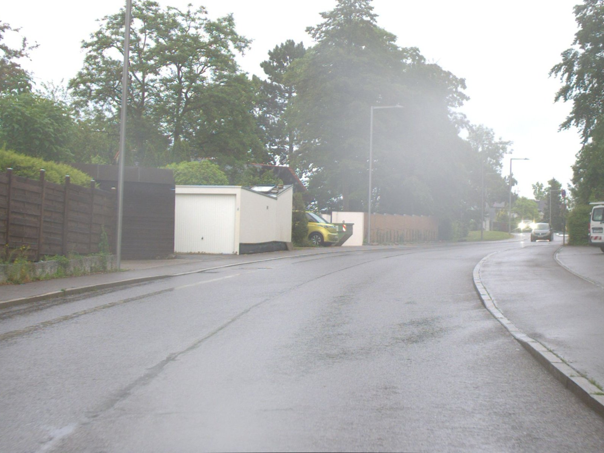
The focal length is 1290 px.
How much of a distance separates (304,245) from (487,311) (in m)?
37.0

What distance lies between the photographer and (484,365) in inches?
523

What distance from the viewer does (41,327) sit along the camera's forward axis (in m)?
16.9

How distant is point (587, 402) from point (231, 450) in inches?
141

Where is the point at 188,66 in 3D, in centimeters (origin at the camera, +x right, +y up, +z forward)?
(-673, 941, 7643)

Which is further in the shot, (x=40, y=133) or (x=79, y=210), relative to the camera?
(x=40, y=133)

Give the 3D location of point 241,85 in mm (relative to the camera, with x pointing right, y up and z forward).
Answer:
(-3572, 8318, 76556)

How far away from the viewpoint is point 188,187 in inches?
1949

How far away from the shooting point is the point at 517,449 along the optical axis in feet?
28.1

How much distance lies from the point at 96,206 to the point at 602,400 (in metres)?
22.0

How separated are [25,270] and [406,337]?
11.3 metres

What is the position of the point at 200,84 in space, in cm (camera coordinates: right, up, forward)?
(-578, 804, 7364)

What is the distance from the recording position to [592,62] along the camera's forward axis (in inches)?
2675

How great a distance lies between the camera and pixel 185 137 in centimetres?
7705

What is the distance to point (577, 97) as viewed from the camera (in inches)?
2759

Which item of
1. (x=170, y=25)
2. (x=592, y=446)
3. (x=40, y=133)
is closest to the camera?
(x=592, y=446)

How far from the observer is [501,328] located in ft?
56.9

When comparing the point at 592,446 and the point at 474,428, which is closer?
the point at 592,446

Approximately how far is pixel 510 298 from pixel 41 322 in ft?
27.4

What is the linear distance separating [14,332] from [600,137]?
56.3 m

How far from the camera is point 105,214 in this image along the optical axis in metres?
31.3

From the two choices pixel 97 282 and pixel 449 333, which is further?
pixel 97 282

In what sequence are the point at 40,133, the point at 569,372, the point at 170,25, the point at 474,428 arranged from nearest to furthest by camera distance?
the point at 474,428, the point at 569,372, the point at 40,133, the point at 170,25
